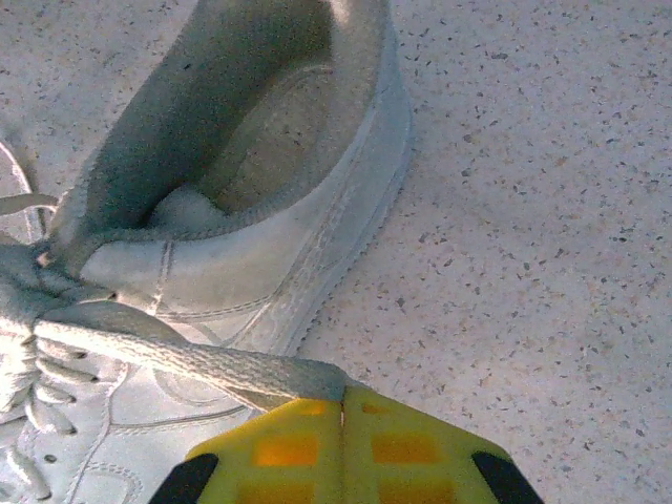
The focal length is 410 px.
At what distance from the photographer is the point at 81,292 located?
0.317 feet

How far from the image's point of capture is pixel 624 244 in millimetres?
182

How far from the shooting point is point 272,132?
0.19m

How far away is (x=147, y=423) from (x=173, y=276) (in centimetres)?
7.0

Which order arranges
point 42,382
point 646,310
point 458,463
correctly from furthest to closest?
point 646,310
point 42,382
point 458,463

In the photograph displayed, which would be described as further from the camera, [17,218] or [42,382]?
[17,218]

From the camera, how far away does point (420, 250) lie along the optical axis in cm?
19.2

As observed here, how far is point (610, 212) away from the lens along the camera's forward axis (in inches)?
7.25

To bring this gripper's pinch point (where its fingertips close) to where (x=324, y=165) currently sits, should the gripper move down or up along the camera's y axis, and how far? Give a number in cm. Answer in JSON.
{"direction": "up", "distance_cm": 5.9}

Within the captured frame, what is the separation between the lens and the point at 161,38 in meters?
0.22

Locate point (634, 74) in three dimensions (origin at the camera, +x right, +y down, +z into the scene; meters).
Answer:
(0.139, -0.085, 0.190)

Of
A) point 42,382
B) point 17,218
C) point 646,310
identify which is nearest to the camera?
point 42,382

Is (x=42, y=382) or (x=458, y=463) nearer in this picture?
(x=458, y=463)

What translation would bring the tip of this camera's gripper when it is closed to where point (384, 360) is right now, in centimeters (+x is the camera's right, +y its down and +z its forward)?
(2.0, 1.3, 9.6)

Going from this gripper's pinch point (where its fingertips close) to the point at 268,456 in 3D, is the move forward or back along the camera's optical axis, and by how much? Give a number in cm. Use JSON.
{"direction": "back", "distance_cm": 2.4}

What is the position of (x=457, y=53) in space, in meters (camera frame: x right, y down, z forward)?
(0.059, -0.100, 0.201)

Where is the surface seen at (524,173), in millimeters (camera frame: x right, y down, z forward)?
(87, -38, 191)

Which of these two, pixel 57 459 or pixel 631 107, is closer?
pixel 57 459

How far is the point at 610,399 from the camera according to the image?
17.5cm

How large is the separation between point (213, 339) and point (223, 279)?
2.6cm

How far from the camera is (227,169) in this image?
7.31 inches

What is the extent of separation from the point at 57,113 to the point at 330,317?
18.9 cm

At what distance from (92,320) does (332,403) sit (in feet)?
0.18

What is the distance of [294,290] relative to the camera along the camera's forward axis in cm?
13.8

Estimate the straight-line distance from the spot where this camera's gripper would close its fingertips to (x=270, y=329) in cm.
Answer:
5.5

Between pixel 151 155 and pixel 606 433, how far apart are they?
0.21 meters

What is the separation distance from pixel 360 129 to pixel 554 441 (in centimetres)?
15.8
